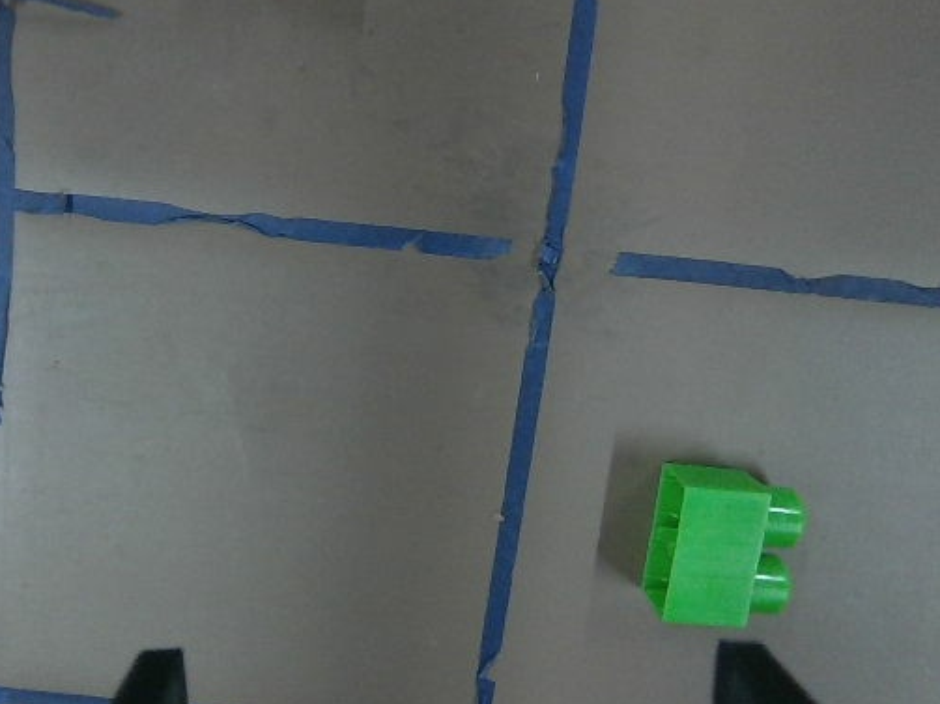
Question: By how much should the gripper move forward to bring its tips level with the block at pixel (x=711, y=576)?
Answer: 206 mm

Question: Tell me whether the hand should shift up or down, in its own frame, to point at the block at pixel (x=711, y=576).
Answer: down

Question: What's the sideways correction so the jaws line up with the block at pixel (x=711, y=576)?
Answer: 128 mm right

